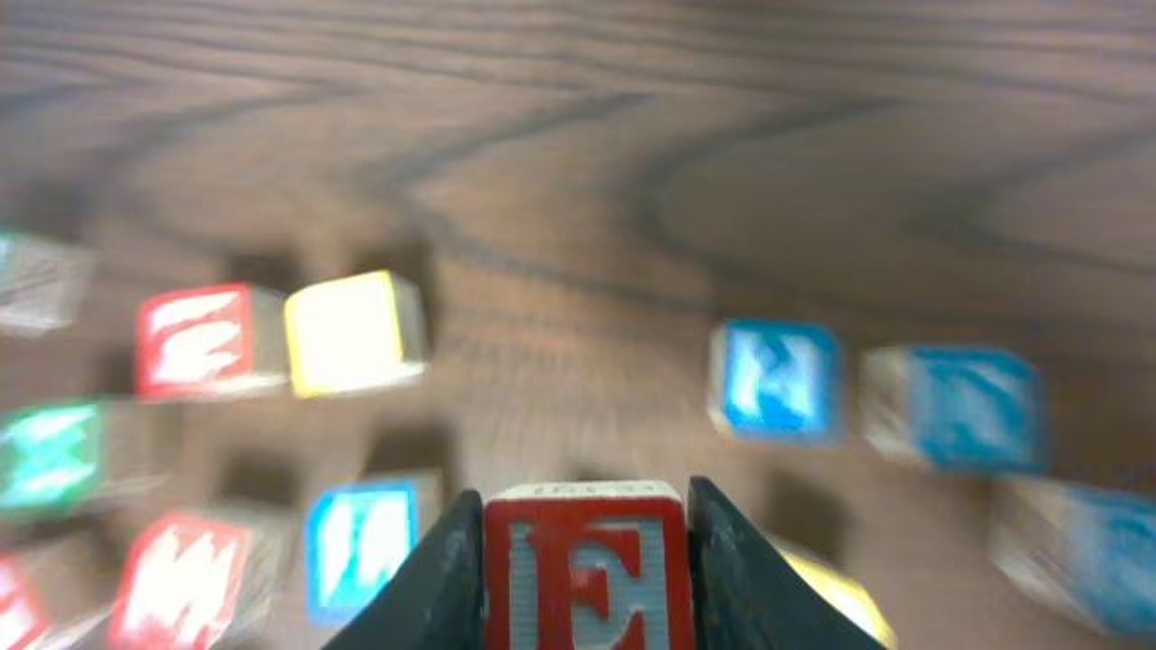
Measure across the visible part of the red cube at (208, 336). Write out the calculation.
Physical size: about 3.4 cm
Endpoints: (205, 287), (213, 394)
Size in pixels = sqrt((213 - 205)^2 + (394 - 287)^2) = 107 px
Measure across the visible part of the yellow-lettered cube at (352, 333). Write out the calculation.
Physical size: about 4.2 cm
Endpoints: (290, 344), (423, 322)
Size in pixels = sqrt((423 - 290)^2 + (344 - 322)^2) = 135 px
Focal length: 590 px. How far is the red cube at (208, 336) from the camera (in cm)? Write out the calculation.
Distance = focal length * physical size / size in pixels = 590 * 3.4 / 107 = 18.7 cm
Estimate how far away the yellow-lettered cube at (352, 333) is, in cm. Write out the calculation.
Distance = focal length * physical size / size in pixels = 590 * 4.2 / 135 = 18.4 cm
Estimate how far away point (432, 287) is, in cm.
20.9
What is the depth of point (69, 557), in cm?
19.7
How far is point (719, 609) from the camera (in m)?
0.074
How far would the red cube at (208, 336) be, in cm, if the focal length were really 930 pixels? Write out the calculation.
Distance = focal length * physical size / size in pixels = 930 * 3.4 / 107 = 29.6 cm
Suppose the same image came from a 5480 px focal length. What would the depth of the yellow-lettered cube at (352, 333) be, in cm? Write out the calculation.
Distance = focal length * physical size / size in pixels = 5480 * 4.2 / 135 = 170.5 cm
